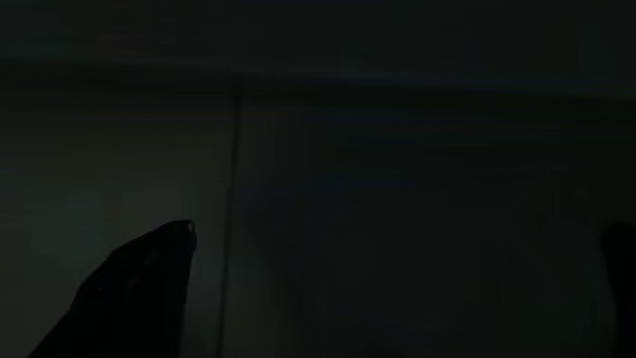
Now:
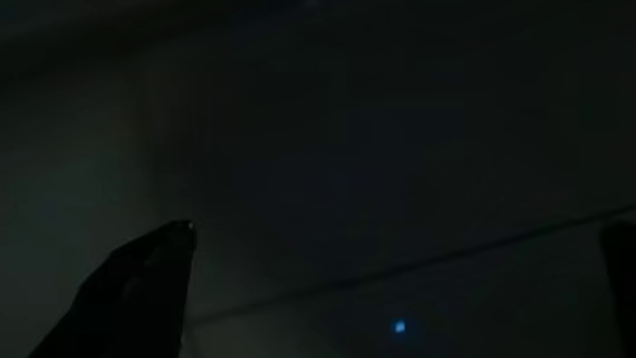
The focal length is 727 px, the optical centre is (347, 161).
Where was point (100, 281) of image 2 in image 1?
on the gripper
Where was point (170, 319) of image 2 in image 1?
on the gripper
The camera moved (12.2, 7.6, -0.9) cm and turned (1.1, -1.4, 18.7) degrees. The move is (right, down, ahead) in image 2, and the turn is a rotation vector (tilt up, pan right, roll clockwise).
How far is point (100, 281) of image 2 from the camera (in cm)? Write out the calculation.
Same point in image 1: it moves with the camera, so can't triangulate
Estimated depth ≈ 8.8 cm
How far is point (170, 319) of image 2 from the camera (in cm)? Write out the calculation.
Same point in image 1: it moves with the camera, so can't triangulate
Estimated depth ≈ 9.8 cm
